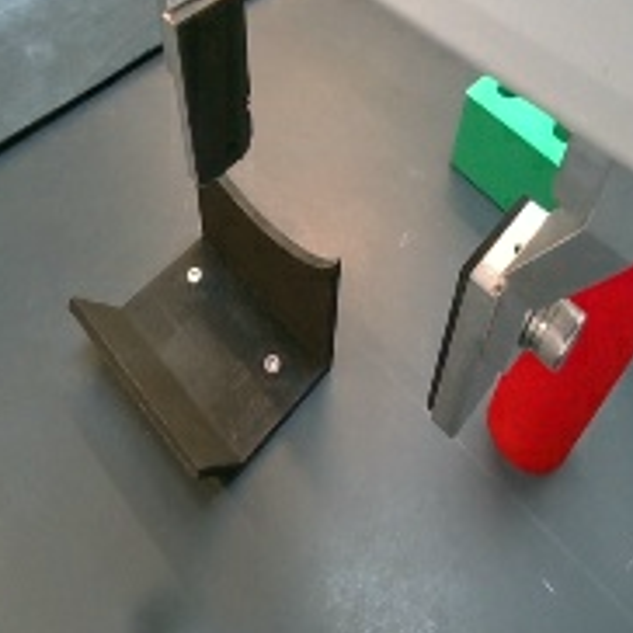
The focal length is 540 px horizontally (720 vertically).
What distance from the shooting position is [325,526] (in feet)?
0.974

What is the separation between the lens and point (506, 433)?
31.3 cm

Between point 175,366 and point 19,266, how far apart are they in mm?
139

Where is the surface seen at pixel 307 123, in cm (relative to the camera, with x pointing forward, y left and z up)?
(46.2, 0.8, 12.0)

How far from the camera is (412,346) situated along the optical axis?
0.358 meters

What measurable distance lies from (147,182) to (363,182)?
167 mm

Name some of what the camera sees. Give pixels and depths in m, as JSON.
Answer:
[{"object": "board", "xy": [516, 144], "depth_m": 0.389}, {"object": "peg", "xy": [599, 356], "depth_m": 0.247}]

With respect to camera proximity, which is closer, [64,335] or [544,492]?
[544,492]

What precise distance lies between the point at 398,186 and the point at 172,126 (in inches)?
7.45

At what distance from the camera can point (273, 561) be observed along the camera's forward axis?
28.6 cm

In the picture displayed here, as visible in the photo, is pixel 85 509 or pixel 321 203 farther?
pixel 321 203

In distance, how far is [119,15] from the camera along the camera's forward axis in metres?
0.481

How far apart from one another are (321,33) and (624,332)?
0.377 metres

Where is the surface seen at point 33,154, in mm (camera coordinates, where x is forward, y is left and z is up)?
(433, 228, 97)

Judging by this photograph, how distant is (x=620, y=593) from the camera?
286 millimetres

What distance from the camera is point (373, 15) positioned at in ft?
1.773

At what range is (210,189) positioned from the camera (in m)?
0.348

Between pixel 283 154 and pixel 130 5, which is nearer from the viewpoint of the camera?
pixel 283 154
